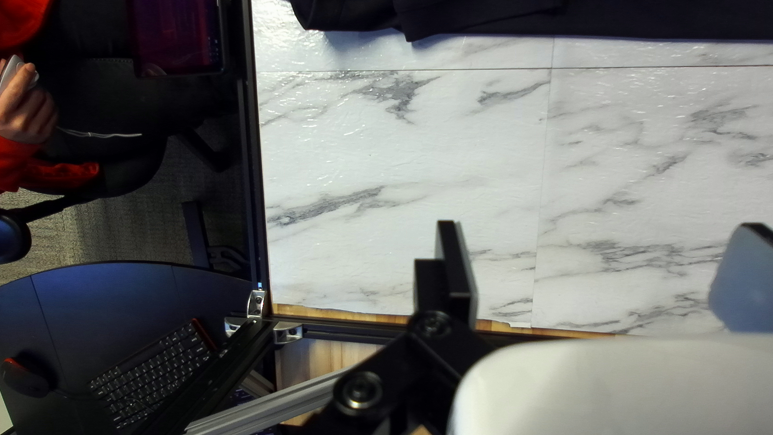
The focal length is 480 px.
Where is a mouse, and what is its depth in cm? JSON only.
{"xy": [26, 378], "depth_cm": 92.3}
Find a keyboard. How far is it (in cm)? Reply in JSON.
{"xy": [152, 373], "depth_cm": 86.3}
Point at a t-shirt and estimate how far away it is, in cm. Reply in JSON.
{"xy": [486, 6], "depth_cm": 44.6}
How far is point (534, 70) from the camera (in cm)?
46.5
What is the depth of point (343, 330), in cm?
56.7
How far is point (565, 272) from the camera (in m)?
0.511
